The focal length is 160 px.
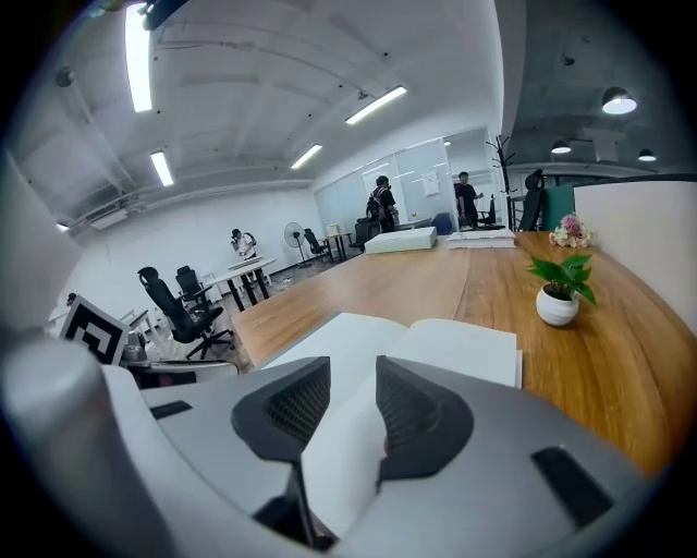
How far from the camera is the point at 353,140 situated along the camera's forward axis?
11.611ft

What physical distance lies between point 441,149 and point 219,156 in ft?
16.929

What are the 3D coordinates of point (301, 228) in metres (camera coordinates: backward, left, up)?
(-4.873, 1.609, 1.546)

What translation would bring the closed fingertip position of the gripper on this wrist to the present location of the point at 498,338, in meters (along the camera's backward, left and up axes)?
(-0.042, -0.176, -0.017)

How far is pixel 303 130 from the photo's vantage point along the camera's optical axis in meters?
3.150

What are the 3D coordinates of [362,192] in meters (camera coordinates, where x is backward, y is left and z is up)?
(-4.017, -0.242, 2.243)

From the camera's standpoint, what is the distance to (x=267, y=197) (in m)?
4.369

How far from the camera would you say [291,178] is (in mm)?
4573

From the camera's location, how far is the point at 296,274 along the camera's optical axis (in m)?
4.211

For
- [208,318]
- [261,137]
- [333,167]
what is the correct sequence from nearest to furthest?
[208,318] < [261,137] < [333,167]

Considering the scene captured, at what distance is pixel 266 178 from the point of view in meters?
4.082

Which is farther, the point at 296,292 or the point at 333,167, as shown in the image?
the point at 333,167

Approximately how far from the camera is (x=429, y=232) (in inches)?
25.67

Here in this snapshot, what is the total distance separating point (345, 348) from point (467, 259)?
42.0 centimetres

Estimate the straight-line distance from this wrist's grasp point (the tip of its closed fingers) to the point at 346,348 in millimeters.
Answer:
117

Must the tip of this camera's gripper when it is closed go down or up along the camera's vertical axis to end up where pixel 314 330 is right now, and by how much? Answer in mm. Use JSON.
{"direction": "down", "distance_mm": 41}

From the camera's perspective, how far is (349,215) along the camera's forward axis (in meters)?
4.522

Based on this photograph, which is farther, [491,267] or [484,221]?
[484,221]

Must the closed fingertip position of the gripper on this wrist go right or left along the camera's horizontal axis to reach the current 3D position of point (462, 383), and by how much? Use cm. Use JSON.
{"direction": "right", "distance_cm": 5.8}

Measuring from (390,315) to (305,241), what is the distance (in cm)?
529.6

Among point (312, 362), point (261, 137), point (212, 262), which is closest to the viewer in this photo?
point (312, 362)

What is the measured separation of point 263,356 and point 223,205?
5.217m

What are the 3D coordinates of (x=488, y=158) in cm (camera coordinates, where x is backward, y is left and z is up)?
(-231.5, -274.7, 242.3)

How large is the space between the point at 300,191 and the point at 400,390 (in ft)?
19.794

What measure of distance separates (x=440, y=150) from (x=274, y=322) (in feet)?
12.875

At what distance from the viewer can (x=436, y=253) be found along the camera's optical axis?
0.541 m

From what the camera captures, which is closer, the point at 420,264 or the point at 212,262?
the point at 420,264
